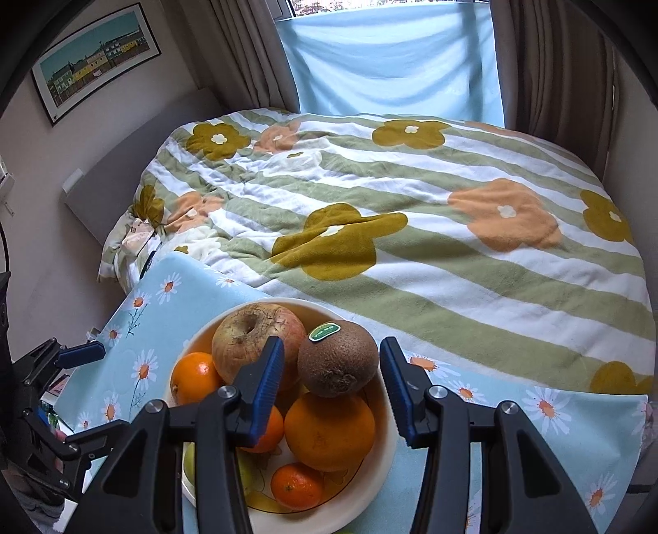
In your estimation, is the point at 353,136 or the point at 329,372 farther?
the point at 353,136

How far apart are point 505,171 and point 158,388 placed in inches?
34.35

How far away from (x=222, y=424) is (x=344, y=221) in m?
0.533

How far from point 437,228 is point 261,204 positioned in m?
0.504

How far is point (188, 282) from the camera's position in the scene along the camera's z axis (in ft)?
1.019

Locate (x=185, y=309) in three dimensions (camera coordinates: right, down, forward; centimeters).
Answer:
(-18.4, 3.6, 28.3)

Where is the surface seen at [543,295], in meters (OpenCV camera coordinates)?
(0.387, 0.027, 0.337)

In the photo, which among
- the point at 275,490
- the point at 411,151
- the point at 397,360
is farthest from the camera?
the point at 411,151

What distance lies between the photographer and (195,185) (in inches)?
34.63

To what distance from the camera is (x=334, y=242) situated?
19.88 inches

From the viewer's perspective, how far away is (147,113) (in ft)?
2.916

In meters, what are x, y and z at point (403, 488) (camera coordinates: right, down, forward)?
(0.052, 0.147, 0.128)

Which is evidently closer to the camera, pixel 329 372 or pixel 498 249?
pixel 329 372

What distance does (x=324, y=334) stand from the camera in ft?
0.455

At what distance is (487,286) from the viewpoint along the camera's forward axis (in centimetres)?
38.8

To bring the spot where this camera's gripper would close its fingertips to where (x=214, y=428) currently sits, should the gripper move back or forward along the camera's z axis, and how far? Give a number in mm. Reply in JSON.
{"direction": "back", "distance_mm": 69}

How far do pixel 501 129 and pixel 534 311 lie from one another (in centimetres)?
76.7

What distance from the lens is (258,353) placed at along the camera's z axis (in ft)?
0.478

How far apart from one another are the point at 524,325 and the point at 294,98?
1528 millimetres

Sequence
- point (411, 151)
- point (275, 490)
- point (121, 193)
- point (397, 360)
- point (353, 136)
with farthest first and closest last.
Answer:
point (121, 193), point (353, 136), point (411, 151), point (275, 490), point (397, 360)

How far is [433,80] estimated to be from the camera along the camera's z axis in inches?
33.18

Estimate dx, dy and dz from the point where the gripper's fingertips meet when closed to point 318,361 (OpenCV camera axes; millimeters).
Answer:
(-7, 6, -3)

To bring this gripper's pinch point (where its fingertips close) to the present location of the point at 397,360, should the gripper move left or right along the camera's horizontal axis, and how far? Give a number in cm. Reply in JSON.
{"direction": "right", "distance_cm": 2.7}

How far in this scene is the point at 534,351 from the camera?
0.292 meters

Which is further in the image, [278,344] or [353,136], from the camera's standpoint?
[353,136]

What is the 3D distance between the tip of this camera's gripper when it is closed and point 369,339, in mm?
22

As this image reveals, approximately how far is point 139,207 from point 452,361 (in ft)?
4.119
